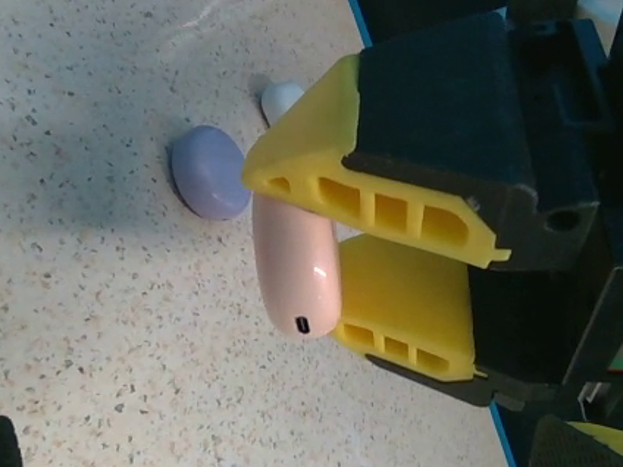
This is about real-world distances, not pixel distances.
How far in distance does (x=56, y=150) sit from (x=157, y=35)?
117 mm

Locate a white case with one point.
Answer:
(281, 100)

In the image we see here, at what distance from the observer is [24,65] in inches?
8.52

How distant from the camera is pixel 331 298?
143mm

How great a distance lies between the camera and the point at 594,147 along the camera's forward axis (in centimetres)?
11.9

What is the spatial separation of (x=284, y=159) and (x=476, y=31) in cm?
5.4

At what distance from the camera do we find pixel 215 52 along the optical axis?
13.99 inches

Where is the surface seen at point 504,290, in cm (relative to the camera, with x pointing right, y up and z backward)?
(5.6, -1.7, -17.1)

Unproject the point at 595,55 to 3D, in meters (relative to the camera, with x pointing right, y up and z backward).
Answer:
(0.062, 0.039, -0.131)

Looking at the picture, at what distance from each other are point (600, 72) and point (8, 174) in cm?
18.2

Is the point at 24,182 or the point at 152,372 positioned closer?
the point at 24,182

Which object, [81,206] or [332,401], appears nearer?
[81,206]

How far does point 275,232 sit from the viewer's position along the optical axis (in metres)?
0.138

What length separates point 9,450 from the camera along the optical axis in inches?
3.62

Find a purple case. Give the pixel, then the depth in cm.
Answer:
(209,172), 27.1 cm

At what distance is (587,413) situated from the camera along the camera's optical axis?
17.0 cm

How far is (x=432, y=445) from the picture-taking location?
1.471 ft

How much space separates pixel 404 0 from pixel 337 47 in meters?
0.198

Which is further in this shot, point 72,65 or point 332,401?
point 332,401
